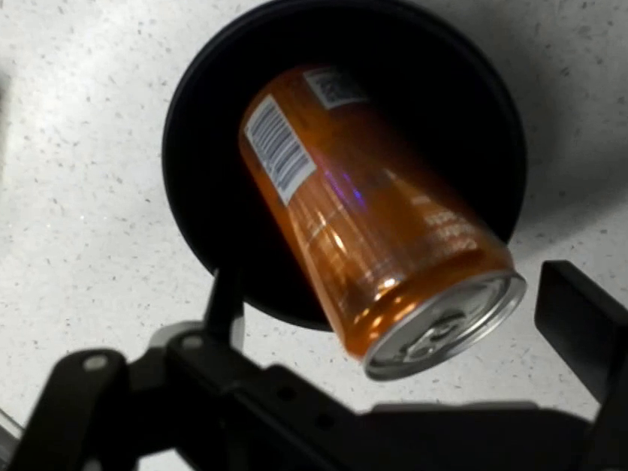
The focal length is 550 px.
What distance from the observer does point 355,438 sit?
0.081 meters

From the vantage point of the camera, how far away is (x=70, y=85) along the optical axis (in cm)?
24.5

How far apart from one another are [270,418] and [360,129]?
104 millimetres

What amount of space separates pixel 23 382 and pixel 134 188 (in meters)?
0.173

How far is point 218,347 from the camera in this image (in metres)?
0.114

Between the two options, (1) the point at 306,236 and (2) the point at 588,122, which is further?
(2) the point at 588,122

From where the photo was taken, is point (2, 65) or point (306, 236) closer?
point (306, 236)

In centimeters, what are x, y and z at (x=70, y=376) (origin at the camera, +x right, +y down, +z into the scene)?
(-4.6, 2.7, 10.2)

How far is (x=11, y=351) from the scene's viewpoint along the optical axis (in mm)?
334

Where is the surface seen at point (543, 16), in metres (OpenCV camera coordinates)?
(0.084, -0.080, 0.206)

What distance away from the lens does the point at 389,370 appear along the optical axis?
163mm

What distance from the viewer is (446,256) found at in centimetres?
14.2

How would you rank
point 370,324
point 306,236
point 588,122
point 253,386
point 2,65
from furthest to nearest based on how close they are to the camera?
point 2,65
point 588,122
point 306,236
point 370,324
point 253,386

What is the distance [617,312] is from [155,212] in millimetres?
205

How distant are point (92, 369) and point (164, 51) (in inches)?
6.53

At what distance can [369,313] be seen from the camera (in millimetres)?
143

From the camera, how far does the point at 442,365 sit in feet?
0.934

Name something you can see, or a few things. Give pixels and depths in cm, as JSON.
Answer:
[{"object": "round black bowl", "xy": [203, 162], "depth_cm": 19.8}, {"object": "orange soda can", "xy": [377, 214], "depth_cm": 15.1}]
